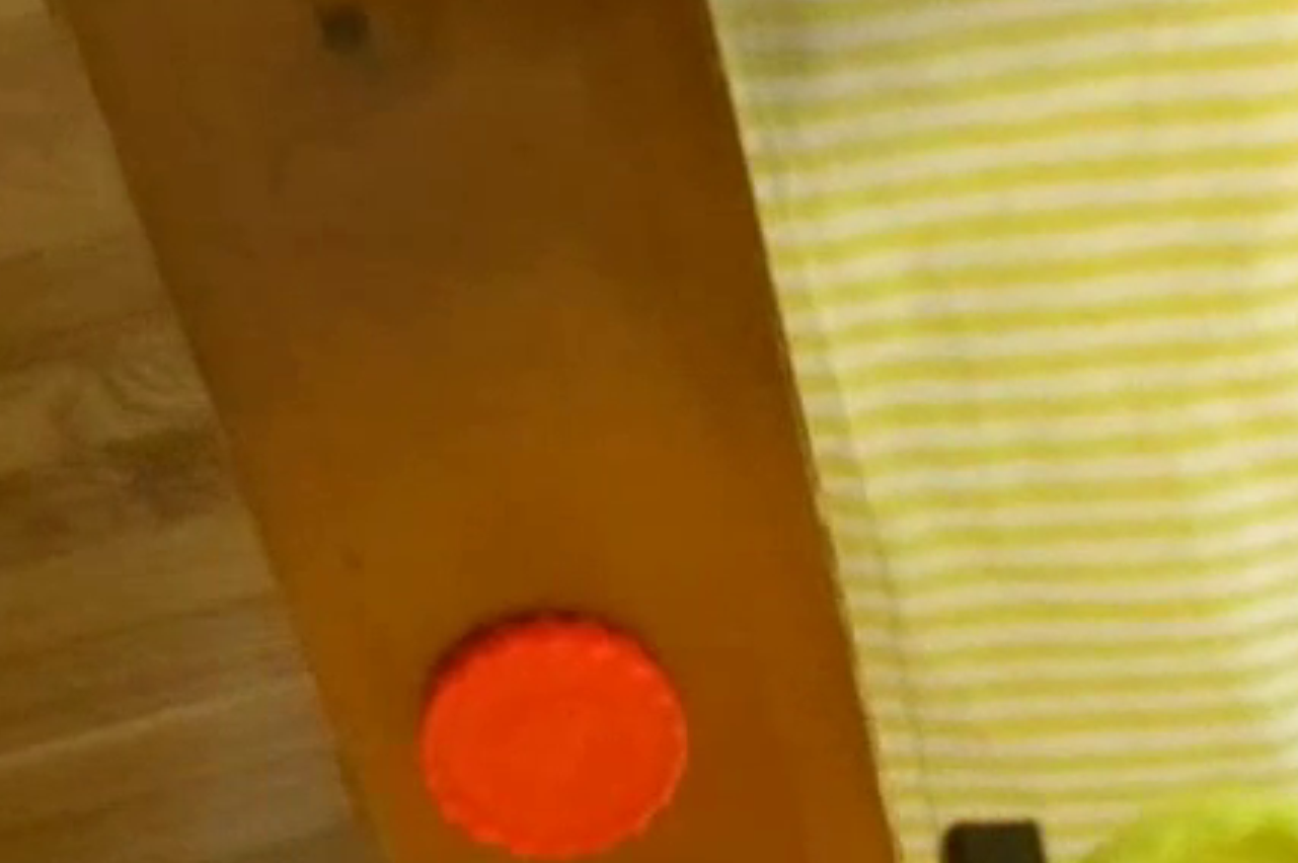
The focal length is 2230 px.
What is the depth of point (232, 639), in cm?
127.5
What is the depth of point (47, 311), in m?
1.151
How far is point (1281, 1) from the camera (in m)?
0.348
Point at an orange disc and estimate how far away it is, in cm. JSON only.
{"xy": [560, 721], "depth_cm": 27.1}
